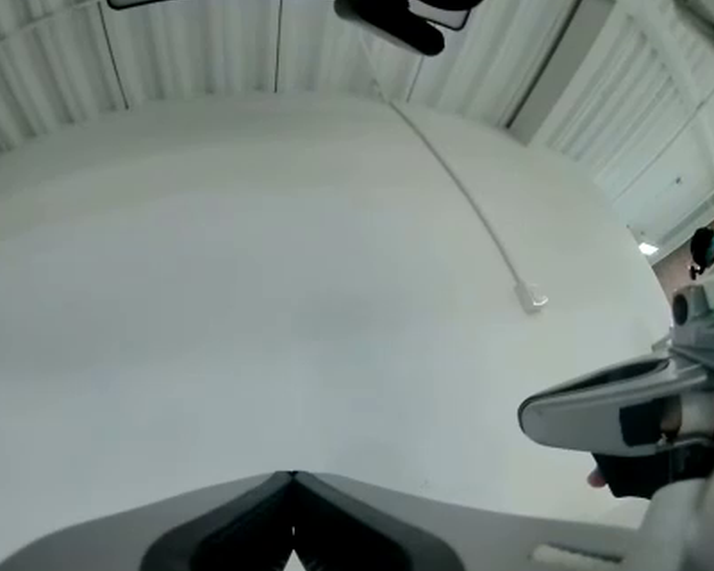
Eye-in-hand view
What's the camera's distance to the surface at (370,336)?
59.5 centimetres
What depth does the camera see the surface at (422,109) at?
148.3 centimetres
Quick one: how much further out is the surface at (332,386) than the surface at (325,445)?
6.7 centimetres
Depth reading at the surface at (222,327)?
50.9 centimetres
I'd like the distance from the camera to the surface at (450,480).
47.0 centimetres
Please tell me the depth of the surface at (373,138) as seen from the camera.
110.8 centimetres
